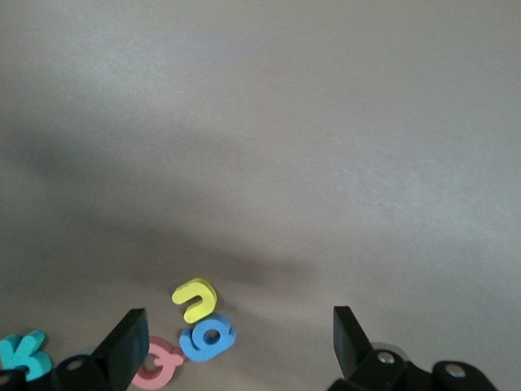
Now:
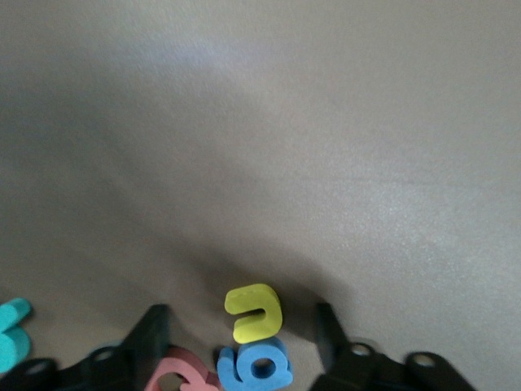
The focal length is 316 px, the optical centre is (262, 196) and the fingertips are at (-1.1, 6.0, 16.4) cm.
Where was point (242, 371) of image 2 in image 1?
[197, 342]
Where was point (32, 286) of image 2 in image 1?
[42, 319]
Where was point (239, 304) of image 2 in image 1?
[182, 296]
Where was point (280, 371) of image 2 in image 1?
[224, 336]
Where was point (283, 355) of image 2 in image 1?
[223, 324]
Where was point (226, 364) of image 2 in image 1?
[185, 340]
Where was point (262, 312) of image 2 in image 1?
[200, 297]
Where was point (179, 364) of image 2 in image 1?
[151, 346]
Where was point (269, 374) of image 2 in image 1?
[216, 340]
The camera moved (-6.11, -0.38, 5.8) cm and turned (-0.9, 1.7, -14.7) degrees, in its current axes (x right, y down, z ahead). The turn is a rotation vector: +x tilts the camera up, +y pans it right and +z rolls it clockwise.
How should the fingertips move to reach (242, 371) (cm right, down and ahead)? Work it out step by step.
Match in image 1: (197, 342)
Lens distortion: small
Corrected for the turn = (197, 342) rotated by (0.9, -1.7, 14.7) degrees = (153, 315)
Disparity in x = 153 - 242 = -89 px
Pixels from centre = 153 - 262 = -109 px
Depth = (focal length * move right - pixels from centre * move ahead) / disparity = (316 * (-6.11) - (-109) * 5.8) / (-89) = (-1930.76 - (-632.2)) / (-89) = -1298.56 / (-89) = 14.6 cm
Right of the camera = (x - centre x) * depth / focal length = (242 - 262) * 14.6 / 316 = -0.9 cm
Down from the camera = (y - centre y) * depth / focal length = (371 - 196) * 14.6 / 316 = 8.1 cm
Offset = (right, down, depth) - fingertips = (-0.9, 8.1, 14.6) - (-1.1, 6.0, 16.4) = (0.2, 2.1, -1.8) cm
Between the fingers? no
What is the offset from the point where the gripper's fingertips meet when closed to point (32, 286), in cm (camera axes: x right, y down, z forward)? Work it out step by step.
Match in image 1: (42, 319)
Lens distortion: small
Corrected for the turn = (42, 319) rotated by (0.9, -1.7, 14.7) degrees = (5, 254)
Disparity in y = 254 - 286 = -32 px
Pixels from centre = 254 - 196 = 58 px
Depth = (focal length * move down - pixels from centre * move ahead) / disparity = (316 * (-0.38) - 58 * 5.8) / (-32) = (-120.08 - 336.4) / (-32) = -456.48 / (-32) = 14.3 cm
Right of the camera ≈ -10.6 cm
Down from the camera ≈ 4.1 cm
Offset = (right, down, depth) - fingertips = (-10.6, 4.1, 14.3) - (-1.1, 6.0, 16.4) = (-9.5, -1.9, -2.1) cm
Between the fingers? no
